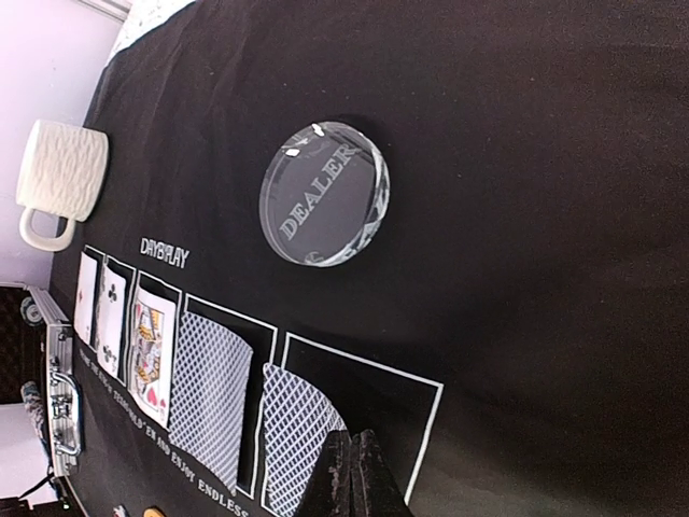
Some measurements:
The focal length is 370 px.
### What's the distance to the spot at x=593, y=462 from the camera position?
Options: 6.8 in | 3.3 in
3.3 in

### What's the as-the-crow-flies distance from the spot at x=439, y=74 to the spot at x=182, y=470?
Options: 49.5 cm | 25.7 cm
25.7 cm

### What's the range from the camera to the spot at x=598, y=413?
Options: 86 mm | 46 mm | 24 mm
86 mm

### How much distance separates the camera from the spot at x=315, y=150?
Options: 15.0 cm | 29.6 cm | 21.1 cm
15.0 cm

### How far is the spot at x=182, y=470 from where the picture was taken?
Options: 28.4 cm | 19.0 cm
19.0 cm

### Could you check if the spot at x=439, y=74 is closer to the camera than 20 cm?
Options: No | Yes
Yes

